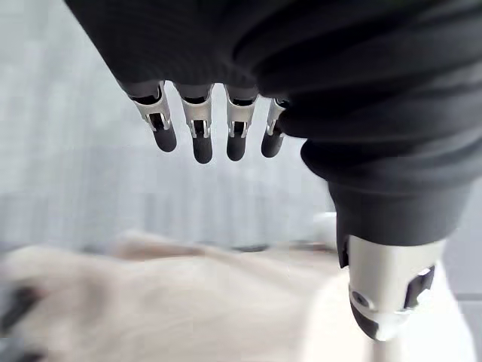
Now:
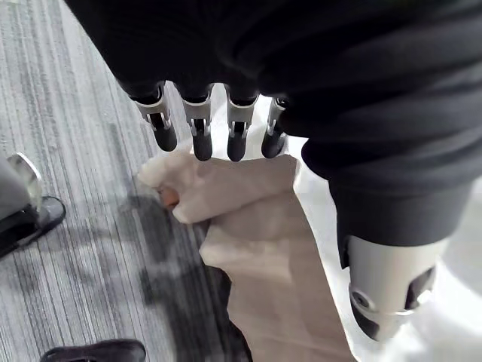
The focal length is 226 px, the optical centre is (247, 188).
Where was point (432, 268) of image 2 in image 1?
on the gripper
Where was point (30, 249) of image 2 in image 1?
out of view
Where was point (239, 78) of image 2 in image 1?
on the gripper
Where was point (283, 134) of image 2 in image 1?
on the gripper
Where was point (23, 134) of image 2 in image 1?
out of view
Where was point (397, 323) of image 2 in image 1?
on the gripper
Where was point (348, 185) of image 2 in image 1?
on the gripper
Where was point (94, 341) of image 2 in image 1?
out of view
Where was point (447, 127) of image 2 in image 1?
on the gripper
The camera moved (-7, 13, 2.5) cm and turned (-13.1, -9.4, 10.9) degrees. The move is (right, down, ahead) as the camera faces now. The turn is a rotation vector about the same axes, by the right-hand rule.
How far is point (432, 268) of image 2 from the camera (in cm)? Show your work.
Same point in image 1: it moves with the camera, so can't triangulate
Depth by eye ≈ 6.9 cm
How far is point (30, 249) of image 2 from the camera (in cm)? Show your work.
Same point in image 1: out of view, so can't triangulate
Depth by eye ≈ 43.4 cm
